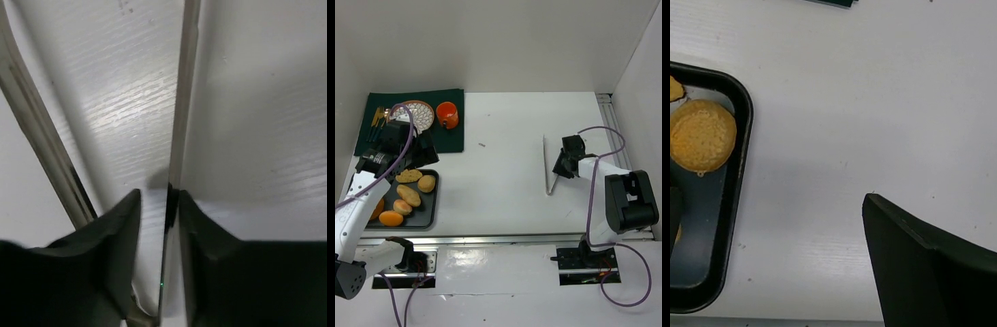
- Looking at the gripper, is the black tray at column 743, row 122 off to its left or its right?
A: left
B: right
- A
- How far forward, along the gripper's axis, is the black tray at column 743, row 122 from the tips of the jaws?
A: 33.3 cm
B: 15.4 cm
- B
